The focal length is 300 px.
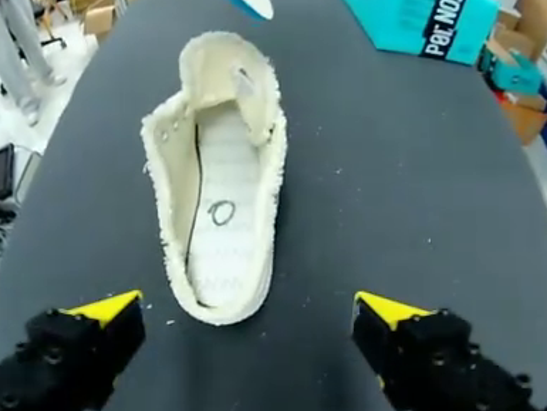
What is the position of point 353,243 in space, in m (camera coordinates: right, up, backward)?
(0.072, -0.035, -0.261)

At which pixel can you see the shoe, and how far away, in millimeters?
(215, 192), 256 millimeters

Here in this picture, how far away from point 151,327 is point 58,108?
6.016ft

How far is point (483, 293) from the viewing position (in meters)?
0.24

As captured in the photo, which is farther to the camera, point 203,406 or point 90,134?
point 90,134

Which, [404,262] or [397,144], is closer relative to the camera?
[404,262]

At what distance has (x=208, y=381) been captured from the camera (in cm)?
20.0

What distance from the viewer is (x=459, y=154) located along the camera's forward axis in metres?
0.32

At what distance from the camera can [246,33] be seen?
41.9cm

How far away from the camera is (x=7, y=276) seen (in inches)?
8.55

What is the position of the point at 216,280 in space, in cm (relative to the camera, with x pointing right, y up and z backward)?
(-4.3, -5.8, -22.1)

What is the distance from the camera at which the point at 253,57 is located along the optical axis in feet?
0.61

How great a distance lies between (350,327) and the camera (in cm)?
22.7

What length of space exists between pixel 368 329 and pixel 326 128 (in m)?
0.26

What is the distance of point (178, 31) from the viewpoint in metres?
0.42

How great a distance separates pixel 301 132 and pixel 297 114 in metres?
0.03

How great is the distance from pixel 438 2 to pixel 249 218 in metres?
0.42

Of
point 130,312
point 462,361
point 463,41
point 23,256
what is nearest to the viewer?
point 462,361
